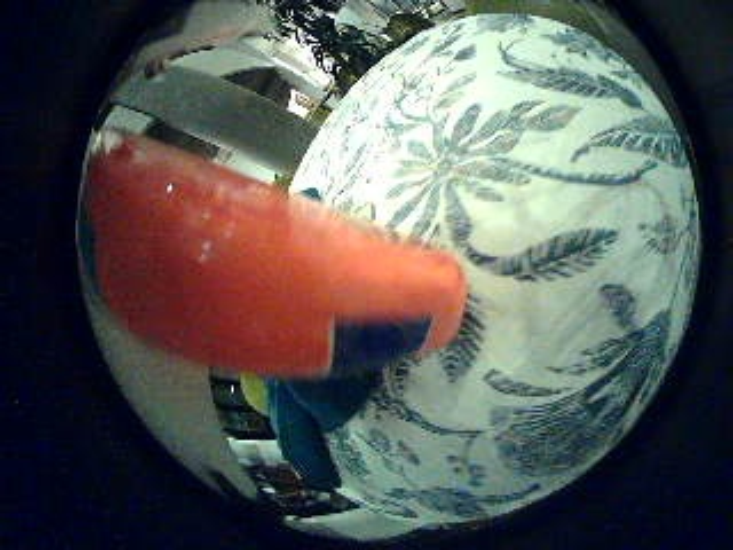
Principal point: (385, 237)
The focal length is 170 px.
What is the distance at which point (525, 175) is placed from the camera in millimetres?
65

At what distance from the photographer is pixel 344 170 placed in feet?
0.736

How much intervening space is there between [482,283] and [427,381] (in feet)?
0.188

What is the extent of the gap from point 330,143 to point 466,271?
38.8 cm

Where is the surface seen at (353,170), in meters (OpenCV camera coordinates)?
(-0.044, -0.072, 0.202)

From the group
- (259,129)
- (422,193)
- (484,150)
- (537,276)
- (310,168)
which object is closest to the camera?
(537,276)

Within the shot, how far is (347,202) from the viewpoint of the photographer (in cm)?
18.6

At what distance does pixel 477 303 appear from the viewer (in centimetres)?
6.6

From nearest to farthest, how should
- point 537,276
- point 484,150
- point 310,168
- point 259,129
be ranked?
point 537,276
point 484,150
point 310,168
point 259,129

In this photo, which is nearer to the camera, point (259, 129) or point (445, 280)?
point (445, 280)

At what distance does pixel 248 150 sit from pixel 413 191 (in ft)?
5.860

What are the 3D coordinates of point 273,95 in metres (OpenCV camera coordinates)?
(-3.116, -3.592, 3.237)

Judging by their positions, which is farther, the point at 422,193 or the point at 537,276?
the point at 422,193

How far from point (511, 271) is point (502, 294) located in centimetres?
1.0

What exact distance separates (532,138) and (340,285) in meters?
0.107

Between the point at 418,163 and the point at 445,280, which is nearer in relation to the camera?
the point at 445,280

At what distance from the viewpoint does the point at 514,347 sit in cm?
4.9

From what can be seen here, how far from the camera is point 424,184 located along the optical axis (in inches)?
4.36

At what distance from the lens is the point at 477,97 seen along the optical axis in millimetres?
97

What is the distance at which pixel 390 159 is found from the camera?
0.495ft

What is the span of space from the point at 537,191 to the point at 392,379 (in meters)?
0.124

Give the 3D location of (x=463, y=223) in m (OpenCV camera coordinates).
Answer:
(0.038, -0.003, 0.084)

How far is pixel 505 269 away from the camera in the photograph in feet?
0.206
